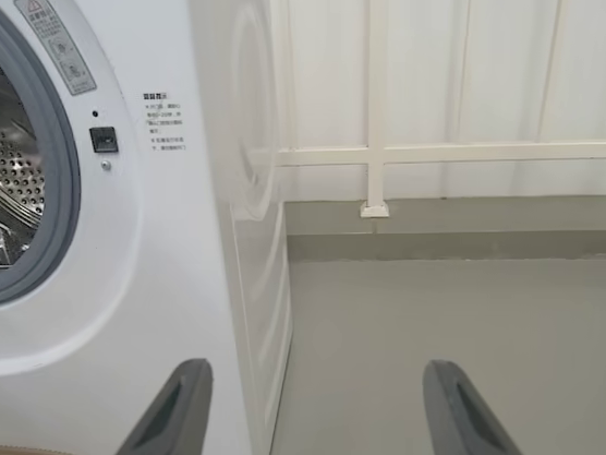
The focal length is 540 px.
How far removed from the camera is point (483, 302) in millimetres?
1090

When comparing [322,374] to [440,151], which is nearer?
[322,374]

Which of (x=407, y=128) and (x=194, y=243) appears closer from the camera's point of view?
(x=194, y=243)

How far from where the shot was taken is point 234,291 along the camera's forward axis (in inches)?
20.77

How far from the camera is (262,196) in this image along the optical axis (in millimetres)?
695

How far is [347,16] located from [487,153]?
1.450ft

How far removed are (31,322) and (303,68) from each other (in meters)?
0.920

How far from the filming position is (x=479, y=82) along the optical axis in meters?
1.290

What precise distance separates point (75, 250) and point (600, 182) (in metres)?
1.351

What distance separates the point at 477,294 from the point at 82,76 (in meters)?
0.903

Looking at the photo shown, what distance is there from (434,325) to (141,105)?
743 mm

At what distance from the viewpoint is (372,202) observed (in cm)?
136.4

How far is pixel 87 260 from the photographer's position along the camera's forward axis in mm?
523

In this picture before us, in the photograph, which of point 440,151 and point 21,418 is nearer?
point 21,418

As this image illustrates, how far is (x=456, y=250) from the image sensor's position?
1.300 metres

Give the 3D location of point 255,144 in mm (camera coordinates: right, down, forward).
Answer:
(-57, -96, 655)

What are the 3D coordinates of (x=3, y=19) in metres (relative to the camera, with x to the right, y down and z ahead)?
(-0.240, -0.166, 0.445)

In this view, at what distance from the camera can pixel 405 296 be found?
1.134m

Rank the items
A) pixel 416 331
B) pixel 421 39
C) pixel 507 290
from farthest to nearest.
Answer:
pixel 421 39, pixel 507 290, pixel 416 331

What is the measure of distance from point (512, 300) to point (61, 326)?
86.6 centimetres

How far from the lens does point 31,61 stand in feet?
1.487

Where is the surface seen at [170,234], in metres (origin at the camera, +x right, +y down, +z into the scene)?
(-0.119, 0.007, 0.485)

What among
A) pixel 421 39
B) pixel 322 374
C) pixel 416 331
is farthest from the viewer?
pixel 421 39
